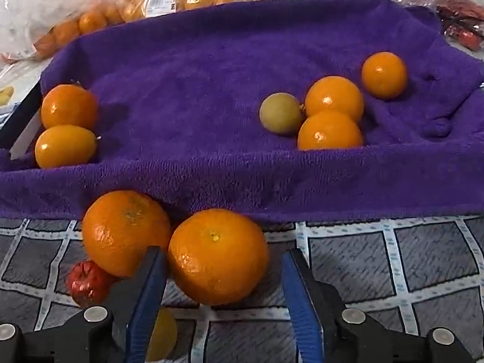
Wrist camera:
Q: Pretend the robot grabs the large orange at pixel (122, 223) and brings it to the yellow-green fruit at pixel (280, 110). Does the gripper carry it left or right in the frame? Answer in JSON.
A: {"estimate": "right"}
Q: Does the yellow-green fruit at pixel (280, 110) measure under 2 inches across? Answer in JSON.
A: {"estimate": true}
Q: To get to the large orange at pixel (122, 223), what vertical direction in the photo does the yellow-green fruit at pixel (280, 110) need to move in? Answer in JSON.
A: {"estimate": "down"}
